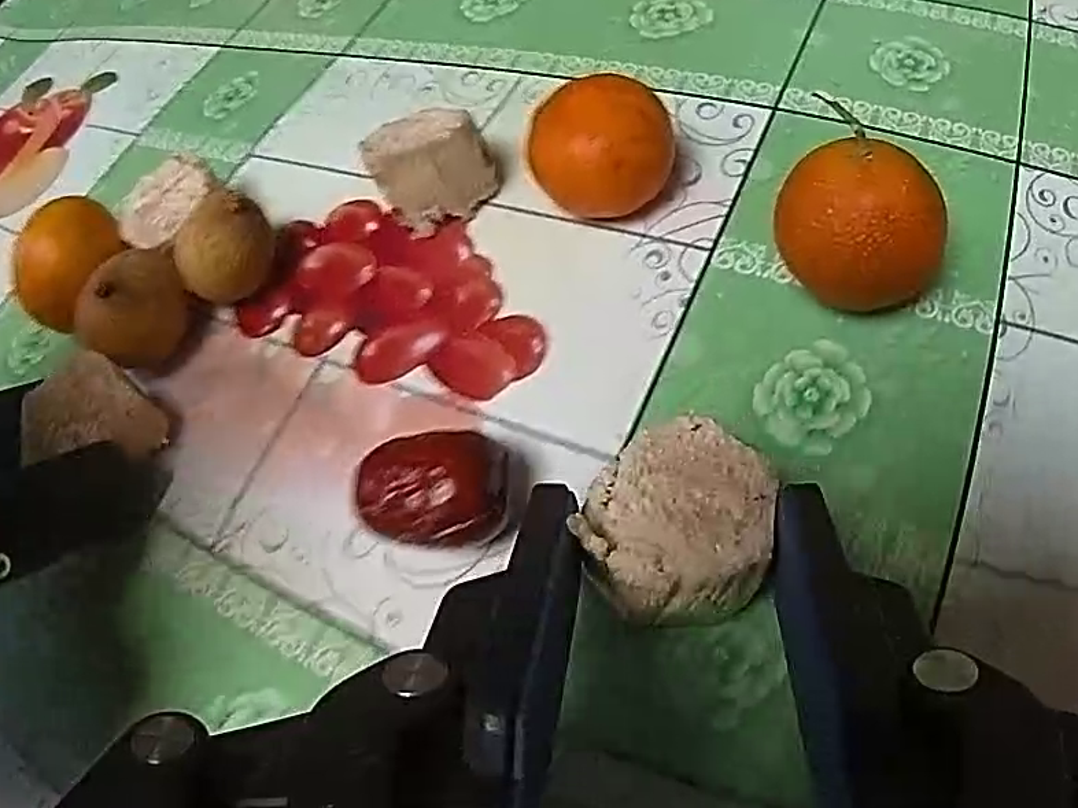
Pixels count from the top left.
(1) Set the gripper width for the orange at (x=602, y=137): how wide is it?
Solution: approximately 1.2 in
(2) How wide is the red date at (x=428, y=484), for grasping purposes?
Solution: approximately 0.7 in
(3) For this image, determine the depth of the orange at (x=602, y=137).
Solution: approximately 6.5 in
